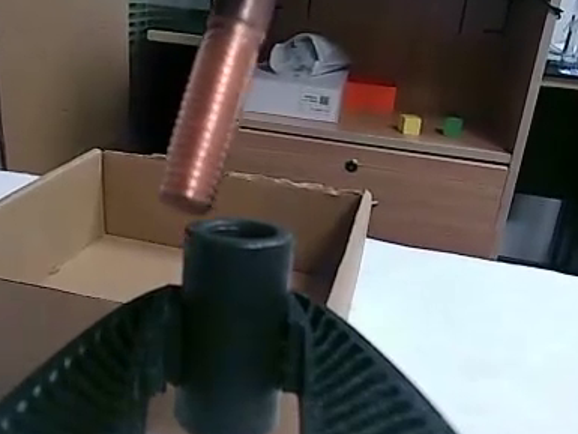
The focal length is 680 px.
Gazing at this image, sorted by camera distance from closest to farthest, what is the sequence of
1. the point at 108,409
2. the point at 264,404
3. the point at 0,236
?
the point at 108,409, the point at 264,404, the point at 0,236

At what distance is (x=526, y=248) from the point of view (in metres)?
1.958

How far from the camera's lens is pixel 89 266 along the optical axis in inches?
14.11

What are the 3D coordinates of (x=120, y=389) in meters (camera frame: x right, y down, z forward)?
(-0.025, 0.026, 0.100)

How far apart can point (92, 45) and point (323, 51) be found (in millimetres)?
458

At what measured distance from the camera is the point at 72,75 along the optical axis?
1280mm

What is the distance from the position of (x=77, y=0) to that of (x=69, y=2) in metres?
0.023

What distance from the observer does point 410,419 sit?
94 mm

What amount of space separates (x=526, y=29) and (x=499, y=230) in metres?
0.334

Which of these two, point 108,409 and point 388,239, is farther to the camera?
point 388,239

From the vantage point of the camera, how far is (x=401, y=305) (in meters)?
0.363

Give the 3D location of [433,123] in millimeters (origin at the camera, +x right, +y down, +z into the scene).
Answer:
(265, -172, 1261)

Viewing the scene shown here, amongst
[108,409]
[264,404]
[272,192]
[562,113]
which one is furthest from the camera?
[562,113]

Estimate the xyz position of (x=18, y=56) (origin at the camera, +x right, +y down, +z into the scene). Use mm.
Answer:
(-456, -272, 1120)

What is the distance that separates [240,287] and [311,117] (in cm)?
112.0

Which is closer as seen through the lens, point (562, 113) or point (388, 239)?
point (388, 239)

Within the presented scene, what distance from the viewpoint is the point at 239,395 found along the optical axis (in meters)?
0.122

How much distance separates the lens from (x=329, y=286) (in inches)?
14.64

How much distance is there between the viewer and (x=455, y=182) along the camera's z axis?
1.122 meters

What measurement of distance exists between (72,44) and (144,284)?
1.035 metres

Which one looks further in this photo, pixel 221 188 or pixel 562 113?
pixel 562 113

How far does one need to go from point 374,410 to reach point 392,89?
1.275 meters

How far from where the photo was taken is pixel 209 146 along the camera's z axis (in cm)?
11.3
